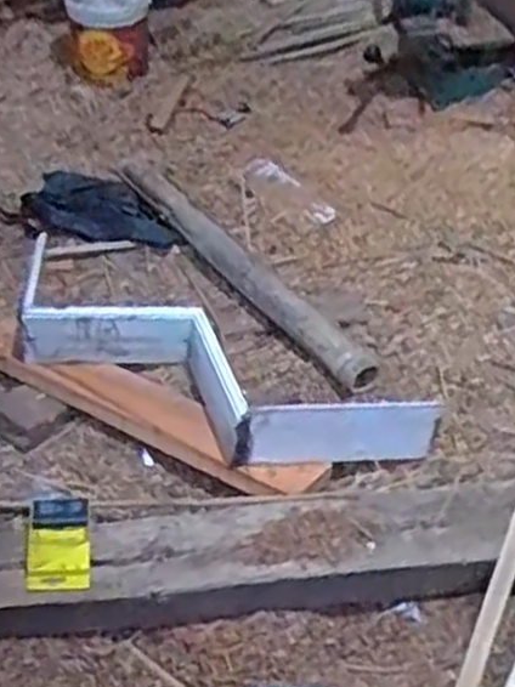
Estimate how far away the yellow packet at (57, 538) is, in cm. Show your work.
Endpoints: (57, 497), (57, 591)
Real size ≈ 11.3 cm
Size in the image = 591 - 497 = 94 px
Focal length ≈ 930 px
Distance from the camera = focal length * real size / size in the image = 930 * 11.3 / 94 = 111.8 cm
